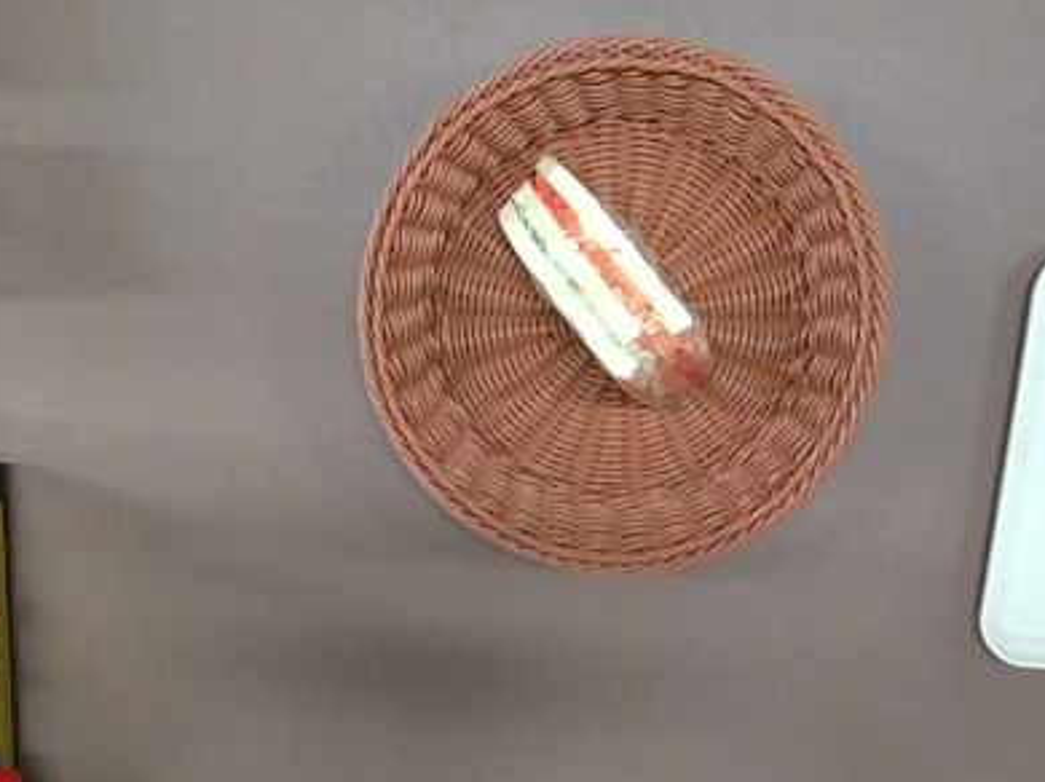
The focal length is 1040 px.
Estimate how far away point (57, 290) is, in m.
0.635
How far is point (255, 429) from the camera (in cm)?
65.3
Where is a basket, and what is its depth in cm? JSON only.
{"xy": [480, 440], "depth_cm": 63.2}
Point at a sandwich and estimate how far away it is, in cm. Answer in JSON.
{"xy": [606, 282], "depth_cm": 52.6}
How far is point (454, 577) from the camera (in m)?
0.672
